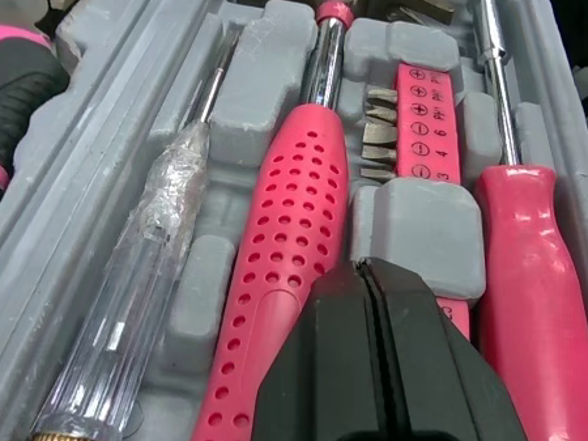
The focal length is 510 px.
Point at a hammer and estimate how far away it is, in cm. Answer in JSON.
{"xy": [292, 238], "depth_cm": 10.3}
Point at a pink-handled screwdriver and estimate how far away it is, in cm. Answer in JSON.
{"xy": [536, 344], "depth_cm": 9.8}
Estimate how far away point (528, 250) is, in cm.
11.1
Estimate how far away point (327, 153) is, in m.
0.119
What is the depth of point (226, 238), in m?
0.107
